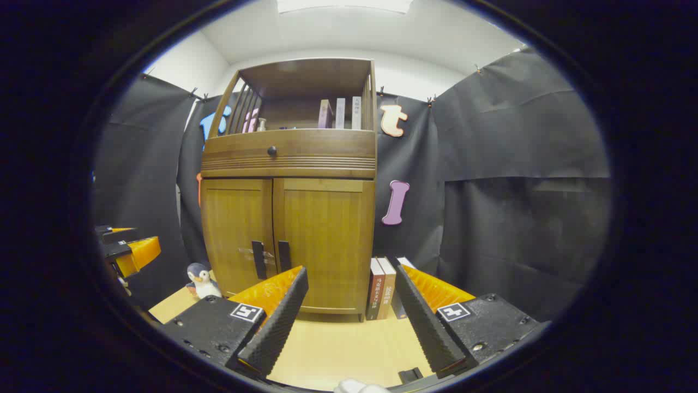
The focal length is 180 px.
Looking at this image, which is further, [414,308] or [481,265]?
[481,265]

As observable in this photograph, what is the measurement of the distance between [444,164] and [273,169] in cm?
97.2

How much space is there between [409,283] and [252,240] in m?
0.396

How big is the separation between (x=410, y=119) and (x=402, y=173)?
44.4cm

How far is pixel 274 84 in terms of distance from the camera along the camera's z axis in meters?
0.558

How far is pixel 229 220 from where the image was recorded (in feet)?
1.277

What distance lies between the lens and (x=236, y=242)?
398mm

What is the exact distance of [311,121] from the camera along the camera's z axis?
28.96 inches

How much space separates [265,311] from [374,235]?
0.953 metres

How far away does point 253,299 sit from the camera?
0.269 feet

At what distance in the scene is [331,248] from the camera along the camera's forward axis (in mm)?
429

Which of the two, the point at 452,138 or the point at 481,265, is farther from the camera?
the point at 452,138

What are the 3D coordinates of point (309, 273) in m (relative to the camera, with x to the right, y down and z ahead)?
(-0.114, 0.228, 0.432)

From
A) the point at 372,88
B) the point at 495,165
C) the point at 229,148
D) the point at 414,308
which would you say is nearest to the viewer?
the point at 414,308

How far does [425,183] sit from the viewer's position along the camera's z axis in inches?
40.26

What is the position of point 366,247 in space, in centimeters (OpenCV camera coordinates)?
(4.1, 13.9, 43.8)

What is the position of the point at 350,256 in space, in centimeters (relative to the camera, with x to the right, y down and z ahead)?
(-0.2, 16.6, 43.7)

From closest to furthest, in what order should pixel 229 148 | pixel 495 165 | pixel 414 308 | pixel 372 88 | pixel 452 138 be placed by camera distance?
pixel 414 308 < pixel 229 148 < pixel 372 88 < pixel 495 165 < pixel 452 138

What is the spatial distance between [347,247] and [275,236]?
188 millimetres

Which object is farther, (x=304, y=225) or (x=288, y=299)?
(x=304, y=225)

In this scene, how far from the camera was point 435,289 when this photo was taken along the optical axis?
0.096 metres

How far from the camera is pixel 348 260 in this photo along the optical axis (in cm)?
43.7

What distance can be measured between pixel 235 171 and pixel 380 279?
1.785 ft
